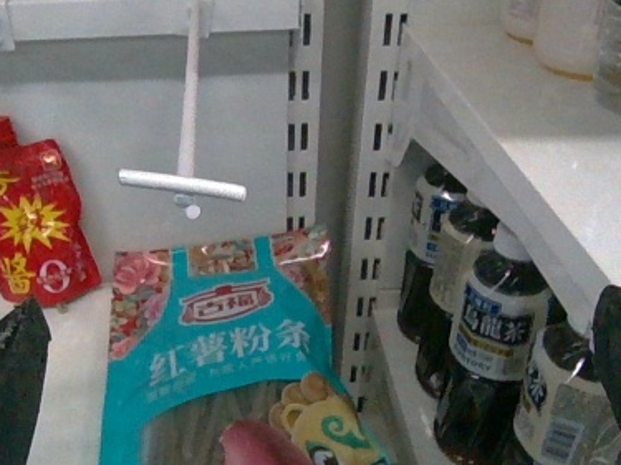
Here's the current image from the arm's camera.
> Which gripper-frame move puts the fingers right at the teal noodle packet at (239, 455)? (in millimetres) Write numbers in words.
Eighteen millimetres left, two hundred eighty-nine millimetres down, one hundred ninety-six millimetres forward
